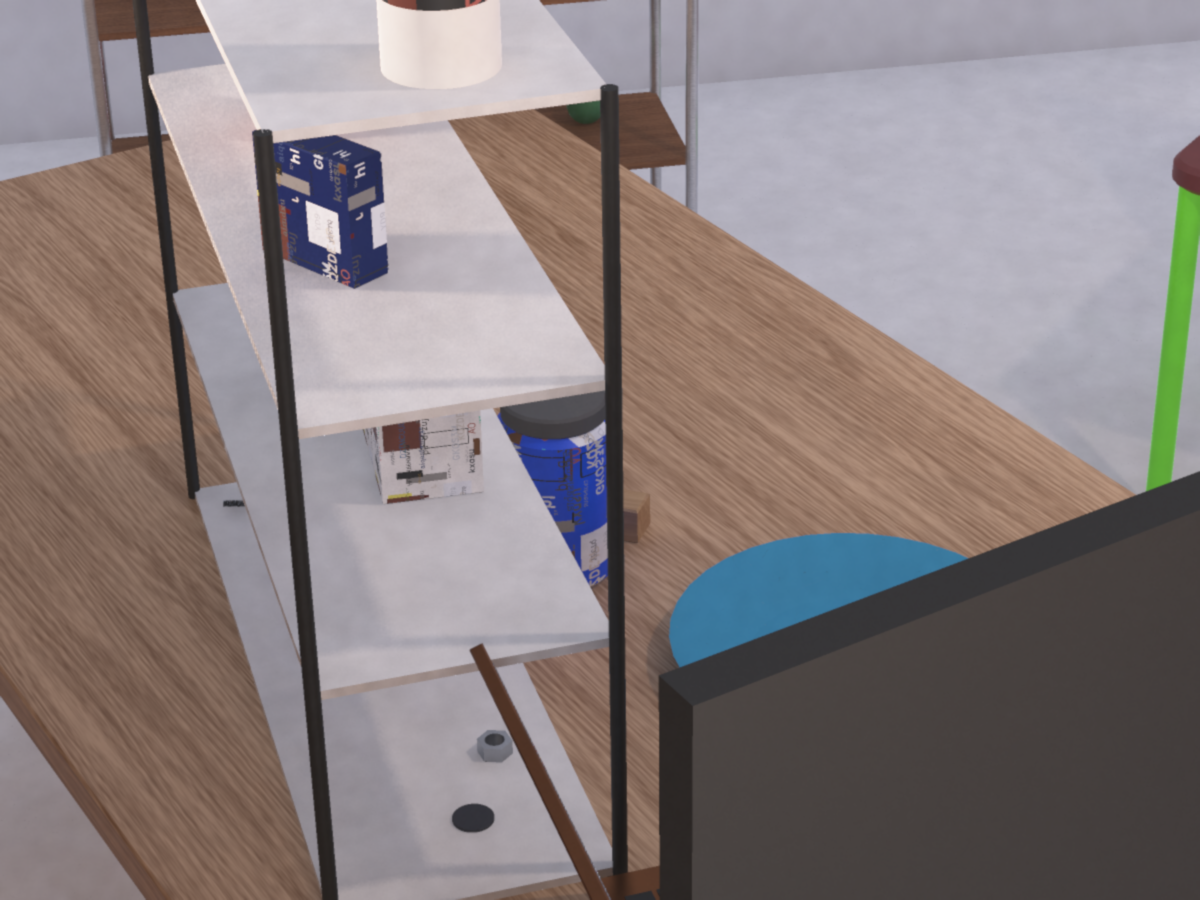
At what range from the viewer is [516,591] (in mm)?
1440

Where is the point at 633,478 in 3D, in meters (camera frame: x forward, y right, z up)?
(1.869, 0.025, -0.021)

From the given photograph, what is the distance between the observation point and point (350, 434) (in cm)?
159.6

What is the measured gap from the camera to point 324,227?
4.617 feet

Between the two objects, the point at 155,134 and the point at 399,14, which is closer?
the point at 399,14

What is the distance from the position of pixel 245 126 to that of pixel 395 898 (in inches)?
19.55

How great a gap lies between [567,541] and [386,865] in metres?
0.306

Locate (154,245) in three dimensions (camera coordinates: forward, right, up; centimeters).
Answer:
(222.0, -38.7, 17.8)

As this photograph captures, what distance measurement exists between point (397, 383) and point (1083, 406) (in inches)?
80.13

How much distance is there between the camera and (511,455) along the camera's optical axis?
5.154ft

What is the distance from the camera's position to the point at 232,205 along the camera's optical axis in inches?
59.42

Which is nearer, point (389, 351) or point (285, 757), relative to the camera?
point (389, 351)

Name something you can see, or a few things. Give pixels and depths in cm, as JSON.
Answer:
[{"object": "box", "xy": [332, 208], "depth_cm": 139.6}]

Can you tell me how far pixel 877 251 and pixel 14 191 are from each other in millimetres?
1592

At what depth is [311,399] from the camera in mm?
1305

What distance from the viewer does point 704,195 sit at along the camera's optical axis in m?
3.787

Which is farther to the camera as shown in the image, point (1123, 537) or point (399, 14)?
point (399, 14)

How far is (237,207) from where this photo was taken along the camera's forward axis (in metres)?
1.507
